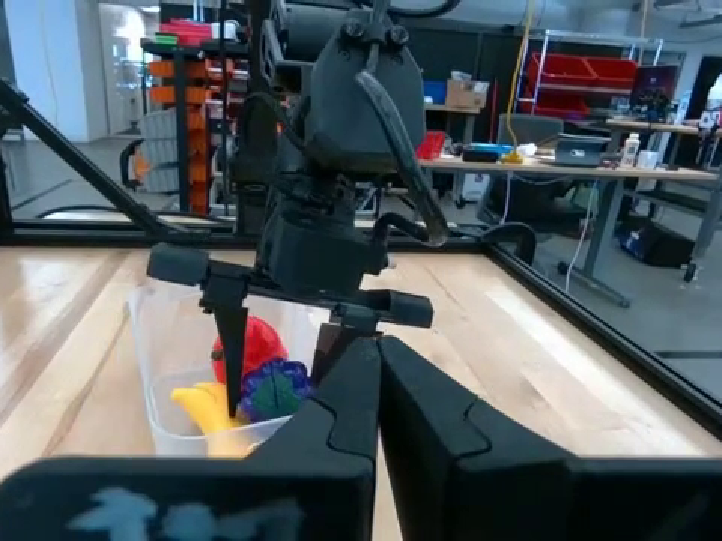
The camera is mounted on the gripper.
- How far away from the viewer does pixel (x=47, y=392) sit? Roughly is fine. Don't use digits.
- thirty-seven centimetres
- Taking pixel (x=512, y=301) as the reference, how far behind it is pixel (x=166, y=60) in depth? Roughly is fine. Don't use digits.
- one hundred seventy-three centimetres
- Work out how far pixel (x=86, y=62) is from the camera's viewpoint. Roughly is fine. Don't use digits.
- four hundred twenty-four centimetres
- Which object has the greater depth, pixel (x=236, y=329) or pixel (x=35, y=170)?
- pixel (x=35, y=170)
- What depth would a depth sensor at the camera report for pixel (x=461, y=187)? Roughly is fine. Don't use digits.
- three hundred sixty-nine centimetres
